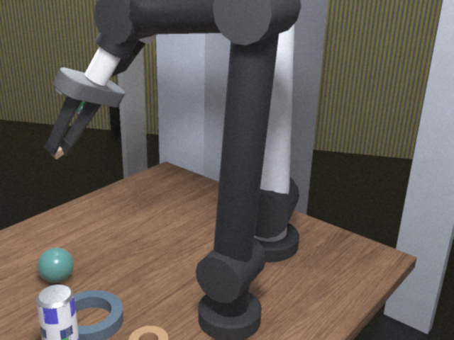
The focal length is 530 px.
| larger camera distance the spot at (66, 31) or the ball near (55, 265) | the spot at (66, 31) |
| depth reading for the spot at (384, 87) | 3.653 m |
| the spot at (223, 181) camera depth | 0.797 m |
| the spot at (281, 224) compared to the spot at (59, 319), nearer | the spot at (59, 319) |
